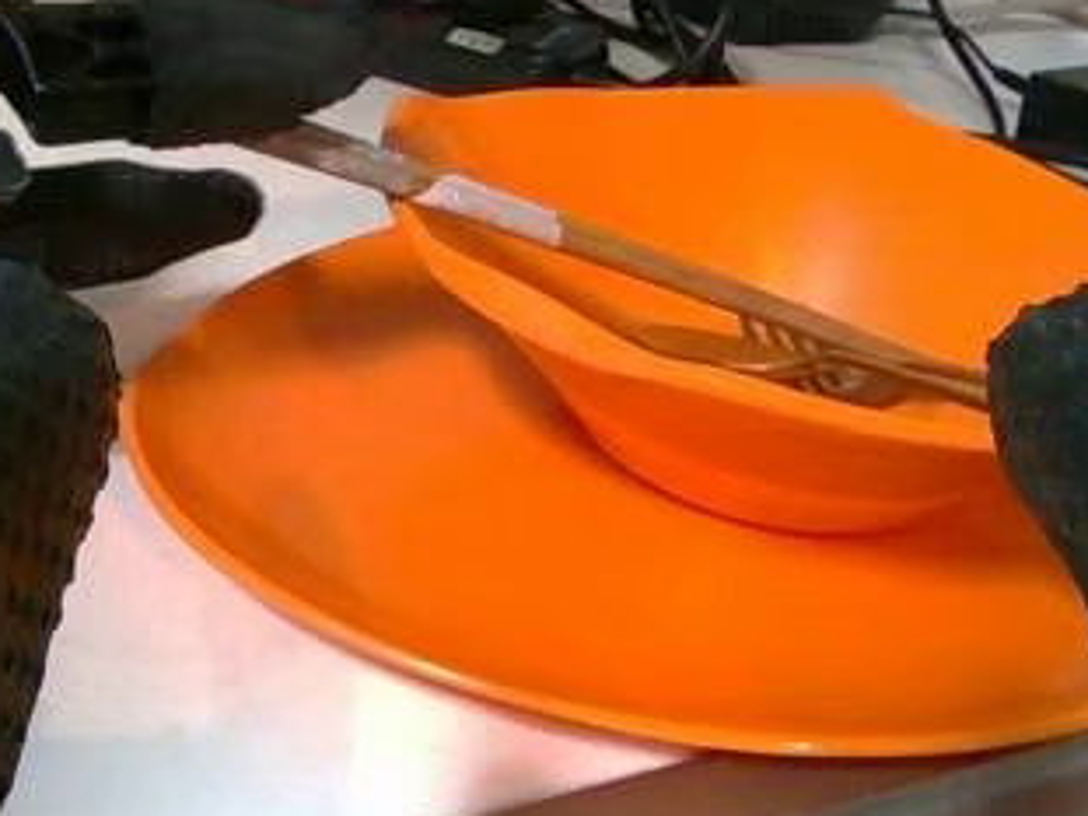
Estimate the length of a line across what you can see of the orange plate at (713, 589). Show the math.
True span ≈ 19.6 cm
Edge pixels: (161, 350), (1051, 735)
Span in pixels = √((1051 - 161)² + (735 - 350)²) = 970 px
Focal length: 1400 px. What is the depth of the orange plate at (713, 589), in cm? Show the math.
Distance = focal length × true span / span in pixels = 1400 × 19.6 / 970 = 28.3 cm
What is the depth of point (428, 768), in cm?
23.2
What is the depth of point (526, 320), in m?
0.26
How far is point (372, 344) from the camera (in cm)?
34.9
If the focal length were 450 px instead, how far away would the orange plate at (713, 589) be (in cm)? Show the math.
Distance = focal length × true span / span in pixels = 450 × 19.6 / 970 = 9.1 cm
